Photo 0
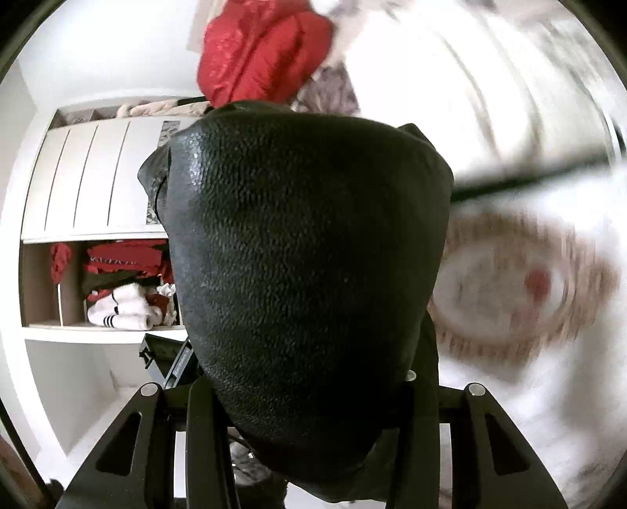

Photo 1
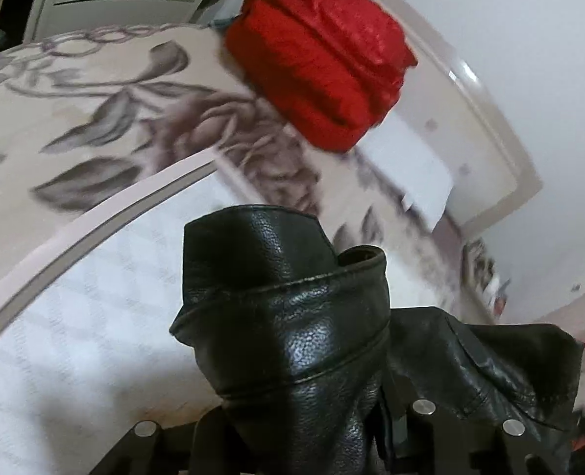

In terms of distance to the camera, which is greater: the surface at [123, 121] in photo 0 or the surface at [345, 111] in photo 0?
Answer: surface at [123, 121] in photo 0
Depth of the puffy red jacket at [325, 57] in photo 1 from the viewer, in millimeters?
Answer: 838
